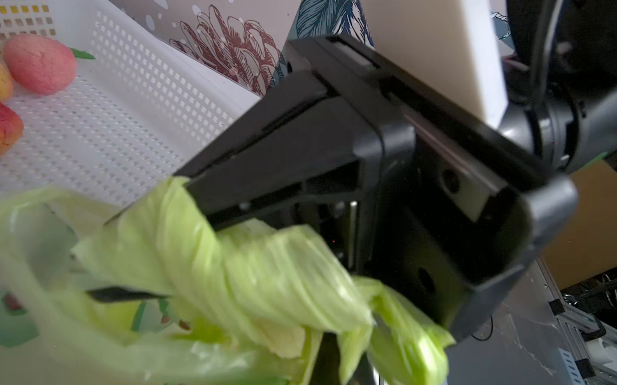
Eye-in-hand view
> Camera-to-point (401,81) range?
The camera is 7.7 cm from point (401,81).
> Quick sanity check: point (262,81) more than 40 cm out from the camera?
yes
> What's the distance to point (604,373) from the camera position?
It's roughly 54.7 cm from the lens.
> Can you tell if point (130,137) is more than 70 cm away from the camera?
no
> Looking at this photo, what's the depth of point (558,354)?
Close to 54.4 cm.
